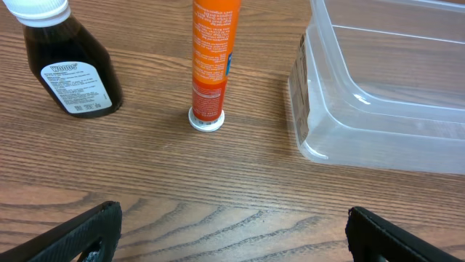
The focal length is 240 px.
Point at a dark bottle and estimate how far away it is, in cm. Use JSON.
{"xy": [70, 62], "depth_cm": 15.8}
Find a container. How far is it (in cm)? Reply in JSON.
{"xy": [376, 78], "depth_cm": 30.0}
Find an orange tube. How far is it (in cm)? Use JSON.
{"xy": [215, 15], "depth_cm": 12.5}
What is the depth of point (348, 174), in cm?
22.0
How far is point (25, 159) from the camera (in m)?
0.185
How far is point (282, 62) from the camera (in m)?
0.290
